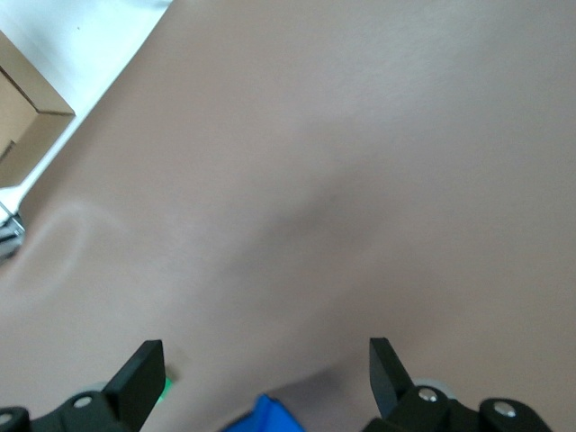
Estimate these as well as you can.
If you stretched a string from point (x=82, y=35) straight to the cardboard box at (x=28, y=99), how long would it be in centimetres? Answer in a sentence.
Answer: distance from point (x=82, y=35) to the cardboard box at (x=28, y=99) is roughly 11.3 centimetres
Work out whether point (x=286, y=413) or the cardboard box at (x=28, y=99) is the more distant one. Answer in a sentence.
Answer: As for point (x=286, y=413) and the cardboard box at (x=28, y=99), the farther away is point (x=286, y=413).
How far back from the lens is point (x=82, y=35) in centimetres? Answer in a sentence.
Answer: In this image, the depth of point (x=82, y=35) is roughly 45.7 centimetres.
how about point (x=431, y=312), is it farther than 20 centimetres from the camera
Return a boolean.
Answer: true
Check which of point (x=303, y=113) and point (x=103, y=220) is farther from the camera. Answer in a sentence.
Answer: Of the two, point (x=303, y=113) and point (x=103, y=220), the farther is point (x=103, y=220).
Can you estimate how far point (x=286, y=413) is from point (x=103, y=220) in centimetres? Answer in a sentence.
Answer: Measured point to point, point (x=103, y=220) and point (x=286, y=413) are 42.4 centimetres apart.
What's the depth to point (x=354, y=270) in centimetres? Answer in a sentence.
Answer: The camera's distance to point (x=354, y=270) comes out to 48.3 centimetres.
